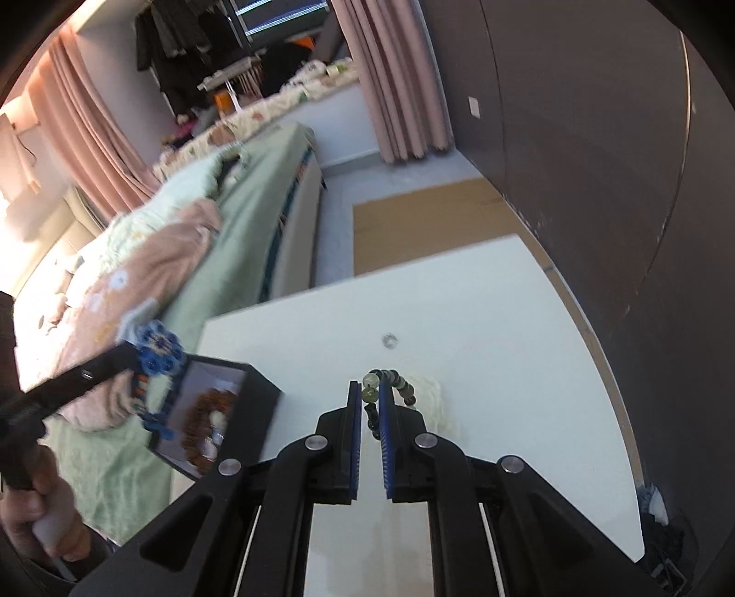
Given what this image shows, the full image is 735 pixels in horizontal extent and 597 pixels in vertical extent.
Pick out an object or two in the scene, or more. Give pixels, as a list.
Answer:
- green bead bracelet (394,381)

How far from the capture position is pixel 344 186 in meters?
1.54

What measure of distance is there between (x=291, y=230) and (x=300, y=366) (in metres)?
0.67

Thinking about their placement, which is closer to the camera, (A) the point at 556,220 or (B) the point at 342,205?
(A) the point at 556,220

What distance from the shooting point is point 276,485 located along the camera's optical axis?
61mm

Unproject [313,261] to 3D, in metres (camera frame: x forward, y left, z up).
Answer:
(1.151, 0.225, 0.220)

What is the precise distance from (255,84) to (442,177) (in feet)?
5.71

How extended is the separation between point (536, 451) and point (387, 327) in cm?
18.1

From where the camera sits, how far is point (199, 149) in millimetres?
1349

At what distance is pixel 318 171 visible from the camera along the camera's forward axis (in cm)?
141.0

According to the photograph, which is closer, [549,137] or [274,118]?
[549,137]

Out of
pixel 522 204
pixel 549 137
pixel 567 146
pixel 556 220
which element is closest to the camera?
pixel 567 146

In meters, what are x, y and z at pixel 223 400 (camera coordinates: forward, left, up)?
(0.251, 0.146, -0.087)

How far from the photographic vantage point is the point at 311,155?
132.8 centimetres

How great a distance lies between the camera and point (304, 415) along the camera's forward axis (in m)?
0.25

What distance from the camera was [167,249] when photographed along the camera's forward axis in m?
0.50

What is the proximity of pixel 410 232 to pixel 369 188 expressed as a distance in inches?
20.50

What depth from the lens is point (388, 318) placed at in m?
0.29
